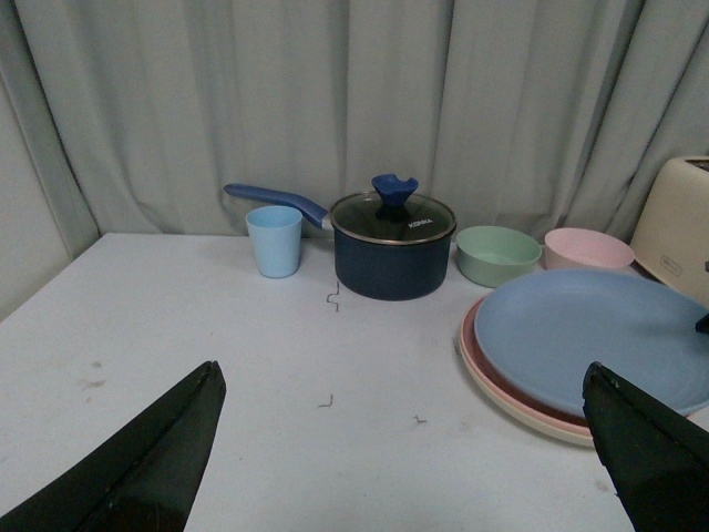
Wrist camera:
How far does the hand have to reach forward to get level with the pink plate @ 479,357?
Answer: around 275 mm
Before approaching the beige plate @ 521,415, how far must I move horizontally and vertically to be lined up?
Answer: right: 139 mm; down: 234 mm
Find the left/right offset of the pink plate @ 479,357 relative to the tips of the gripper.
Answer: right: 121 mm
